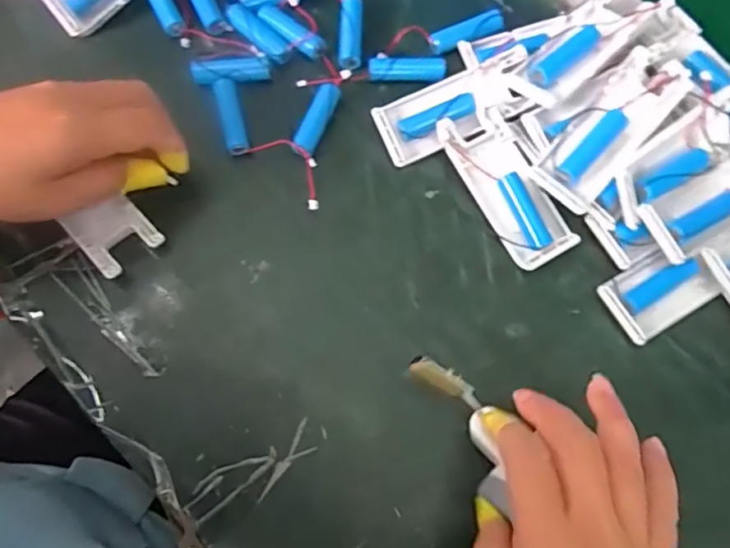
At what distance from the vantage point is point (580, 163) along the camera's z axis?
336 mm

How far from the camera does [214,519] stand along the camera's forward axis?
31.4 cm

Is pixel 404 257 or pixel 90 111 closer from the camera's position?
pixel 90 111

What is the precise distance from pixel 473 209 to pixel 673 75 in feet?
0.45

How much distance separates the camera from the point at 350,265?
358 mm

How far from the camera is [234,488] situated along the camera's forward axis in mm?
320

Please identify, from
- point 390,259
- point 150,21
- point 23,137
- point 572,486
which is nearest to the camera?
point 572,486

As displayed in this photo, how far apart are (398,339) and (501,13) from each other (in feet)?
0.76

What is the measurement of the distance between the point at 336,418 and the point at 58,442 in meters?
0.28

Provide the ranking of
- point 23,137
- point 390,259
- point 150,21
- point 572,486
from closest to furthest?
point 572,486 < point 23,137 < point 390,259 < point 150,21

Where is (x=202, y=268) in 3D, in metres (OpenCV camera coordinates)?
(-0.098, -0.003, 0.358)

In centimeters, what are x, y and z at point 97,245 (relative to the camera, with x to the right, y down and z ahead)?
(-15.6, -1.7, 34.5)

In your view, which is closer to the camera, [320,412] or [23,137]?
[23,137]

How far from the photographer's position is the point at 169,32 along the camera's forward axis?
0.40m

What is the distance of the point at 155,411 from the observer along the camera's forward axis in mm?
332

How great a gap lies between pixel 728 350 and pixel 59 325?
1.287ft

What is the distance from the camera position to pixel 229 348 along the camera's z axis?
34.4 centimetres

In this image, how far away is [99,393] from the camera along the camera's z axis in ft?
1.09

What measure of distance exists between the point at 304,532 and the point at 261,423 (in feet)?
0.20

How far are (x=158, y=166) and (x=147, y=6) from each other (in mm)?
132

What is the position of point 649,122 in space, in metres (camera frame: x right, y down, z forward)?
(0.166, -0.089, 0.347)

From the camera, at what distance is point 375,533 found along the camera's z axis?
0.32 meters

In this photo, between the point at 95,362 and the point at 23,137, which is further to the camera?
the point at 95,362
